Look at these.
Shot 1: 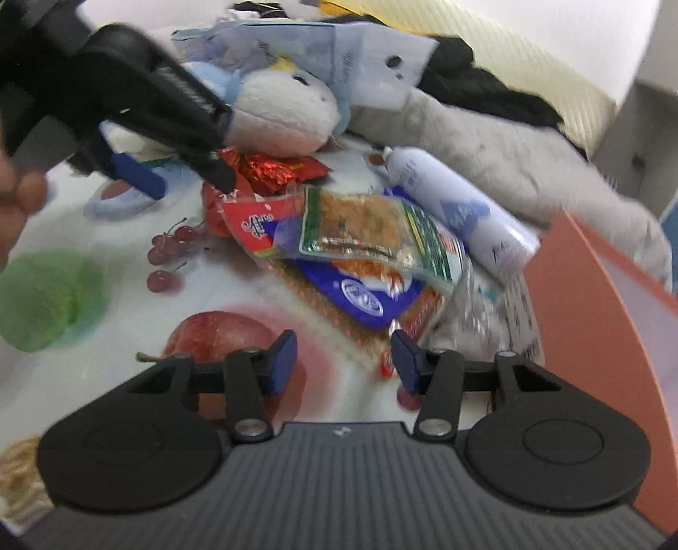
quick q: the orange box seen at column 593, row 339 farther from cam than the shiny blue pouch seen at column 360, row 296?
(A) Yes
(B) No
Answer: (B) No
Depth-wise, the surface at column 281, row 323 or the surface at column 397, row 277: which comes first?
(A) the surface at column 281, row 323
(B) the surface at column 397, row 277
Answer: (A) the surface at column 281, row 323
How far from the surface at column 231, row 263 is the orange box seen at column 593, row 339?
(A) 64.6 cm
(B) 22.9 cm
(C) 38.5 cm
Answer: (B) 22.9 cm
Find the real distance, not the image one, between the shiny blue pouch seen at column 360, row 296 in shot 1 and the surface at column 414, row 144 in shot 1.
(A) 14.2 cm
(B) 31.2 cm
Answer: (B) 31.2 cm
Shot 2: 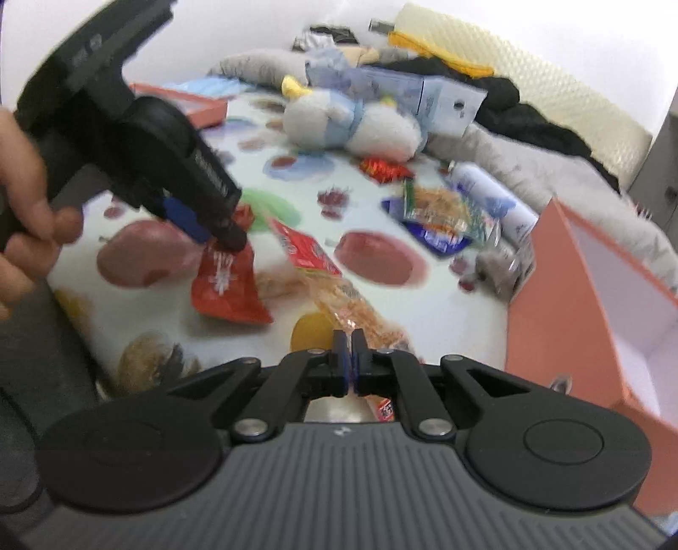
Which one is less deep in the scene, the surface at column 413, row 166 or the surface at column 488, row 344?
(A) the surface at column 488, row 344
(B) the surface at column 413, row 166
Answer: (A) the surface at column 488, row 344
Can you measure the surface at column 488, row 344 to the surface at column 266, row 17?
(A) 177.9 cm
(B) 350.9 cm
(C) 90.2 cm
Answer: (A) 177.9 cm
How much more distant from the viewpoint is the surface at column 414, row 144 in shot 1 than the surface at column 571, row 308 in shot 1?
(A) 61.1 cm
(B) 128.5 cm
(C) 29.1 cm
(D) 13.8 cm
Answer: (C) 29.1 cm
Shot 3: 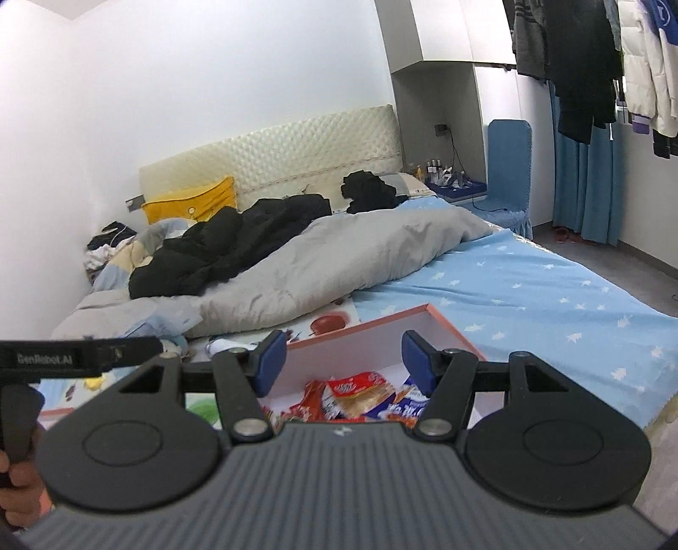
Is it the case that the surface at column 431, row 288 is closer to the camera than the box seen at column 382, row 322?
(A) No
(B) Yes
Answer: (A) No
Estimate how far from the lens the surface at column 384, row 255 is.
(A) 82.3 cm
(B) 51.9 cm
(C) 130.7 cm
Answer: (A) 82.3 cm
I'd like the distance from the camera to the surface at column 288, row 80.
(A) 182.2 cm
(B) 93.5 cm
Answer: (A) 182.2 cm
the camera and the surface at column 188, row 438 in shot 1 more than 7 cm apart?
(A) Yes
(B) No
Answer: (B) No
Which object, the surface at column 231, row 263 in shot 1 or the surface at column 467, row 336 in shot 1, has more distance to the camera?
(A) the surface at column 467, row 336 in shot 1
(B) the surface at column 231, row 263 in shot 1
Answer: (B) the surface at column 231, row 263 in shot 1
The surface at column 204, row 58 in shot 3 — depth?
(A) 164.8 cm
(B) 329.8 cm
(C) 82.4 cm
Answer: (A) 164.8 cm
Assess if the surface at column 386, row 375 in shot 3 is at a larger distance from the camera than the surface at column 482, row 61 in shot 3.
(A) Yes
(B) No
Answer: (B) No
